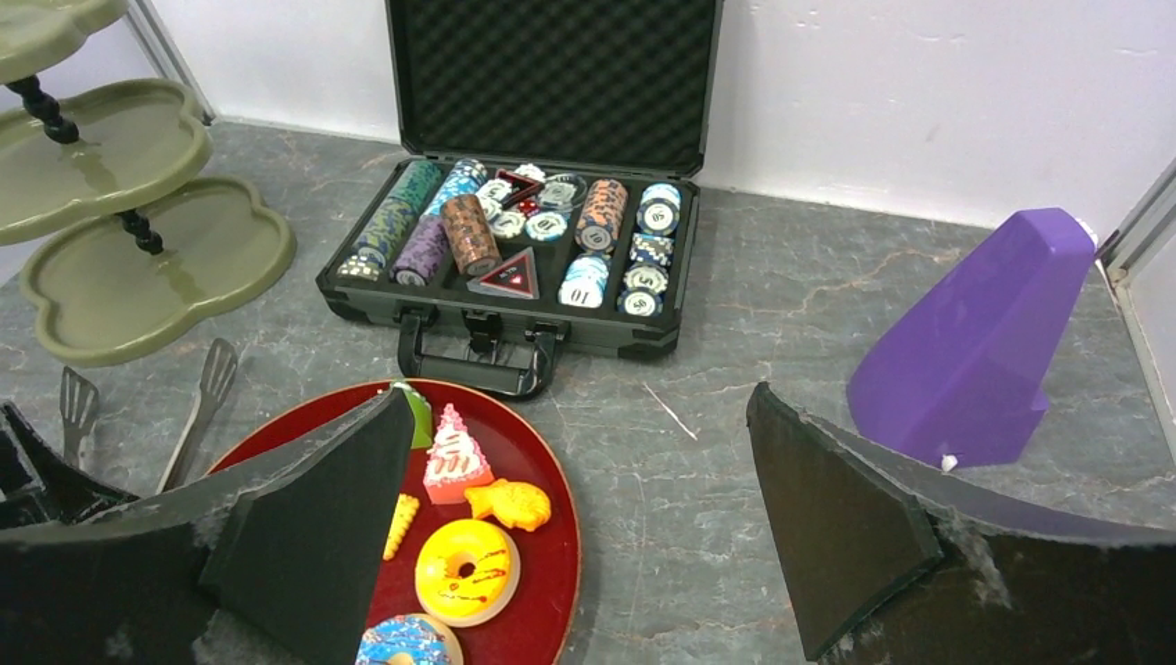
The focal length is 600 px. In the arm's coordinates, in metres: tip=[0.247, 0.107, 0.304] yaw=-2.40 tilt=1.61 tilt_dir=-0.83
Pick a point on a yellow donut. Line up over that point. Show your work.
Yellow donut: at (468, 561)
Going straight down, the gripper lands: below the picture
Error right in the picture ≈ -0.093 m
Error up in the picture ≈ 0.065 m
Picture right, in the arm's axes = (cos(yaw), sin(yaw)) = (cos(-2.40), sin(-2.40)) = (-0.737, -0.675)
Picture up, in the arm's axes = (-sin(yaw), cos(yaw)) = (0.675, -0.737)
Move = error right × picture right + error up × picture up = -0.093 × (-0.737, -0.675) + 0.065 × (0.675, -0.737) = (0.112, 0.015) m
New position = tip + move = (0.247, 0.107) + (0.112, 0.015) = (0.359, 0.122) m
Distance to move = √(0.112² + 0.015²) = 0.113 m
Lined up already (within 0.02 m)? 0.113 ≥ 0.02, so no
